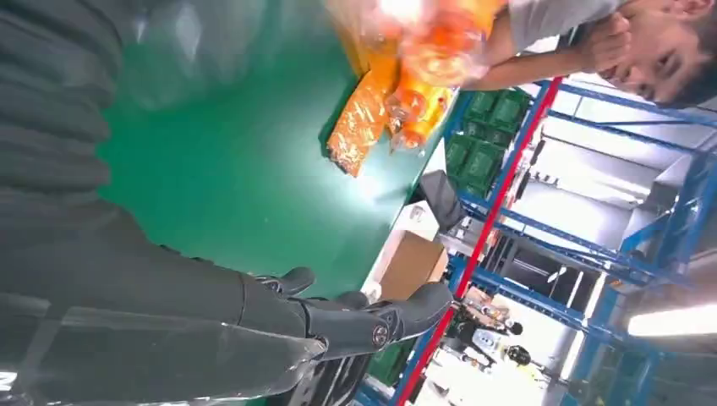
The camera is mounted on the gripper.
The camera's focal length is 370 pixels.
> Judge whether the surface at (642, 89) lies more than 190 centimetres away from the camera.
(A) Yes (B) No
(B)
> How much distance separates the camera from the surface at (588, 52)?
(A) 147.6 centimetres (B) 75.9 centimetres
(B)
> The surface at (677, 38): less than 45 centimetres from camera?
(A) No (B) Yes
(A)
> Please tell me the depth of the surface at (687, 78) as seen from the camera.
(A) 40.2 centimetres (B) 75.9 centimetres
(B)
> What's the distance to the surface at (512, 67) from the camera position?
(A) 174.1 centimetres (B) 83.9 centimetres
(B)
